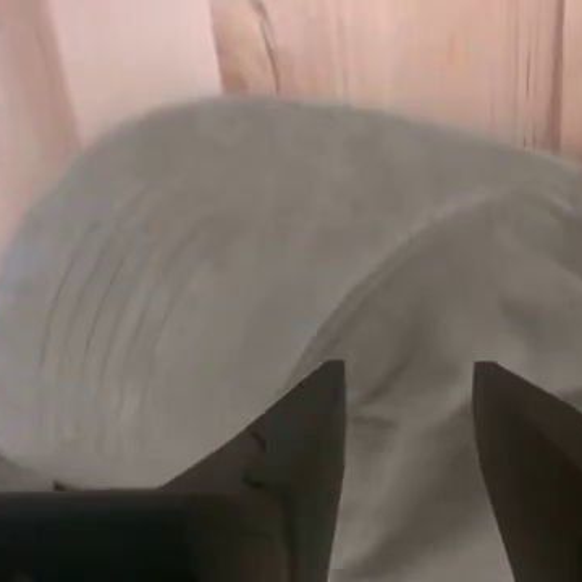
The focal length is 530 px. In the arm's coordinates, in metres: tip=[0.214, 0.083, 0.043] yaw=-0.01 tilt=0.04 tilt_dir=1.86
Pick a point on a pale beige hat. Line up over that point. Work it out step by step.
Pale beige hat: at (274, 235)
Going straight down, the gripper lands at: (401, 295)
Offset right in the image: about -0.036 m
Offset up in the image: about 0.023 m
Image right, in the arm's axes = (cos(yaw), sin(yaw)) = (cos(-0.01), sin(-0.01)) = (1.000, -0.010)
Image up, in the arm's axes = (-sin(yaw), cos(yaw)) = (0.010, 1.000)
Move = offset right * image right + offset up * image up = -0.036 * (1.000, -0.010) + 0.023 * (0.010, 1.000) = (-0.036, 0.023) m
New position = tip + move = (0.214, 0.083) + (-0.036, 0.023) = (0.178, 0.106) m
Distance to move = sqrt((-0.036)^2 + 0.023^2) = 0.043 m
Lined up before the move (within 0.02 m)? 0.043 >= 0.02, so no
